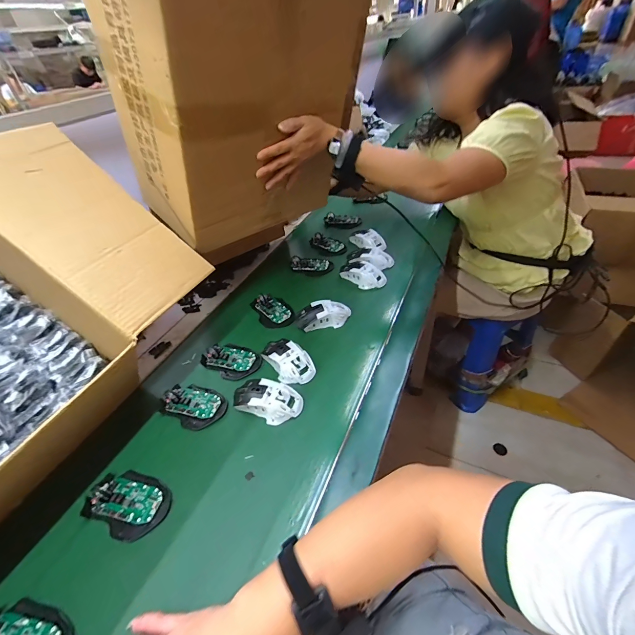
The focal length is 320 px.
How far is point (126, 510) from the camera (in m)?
0.427
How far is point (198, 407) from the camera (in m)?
0.532
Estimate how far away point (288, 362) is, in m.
0.565
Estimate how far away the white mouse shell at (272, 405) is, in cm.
52.2
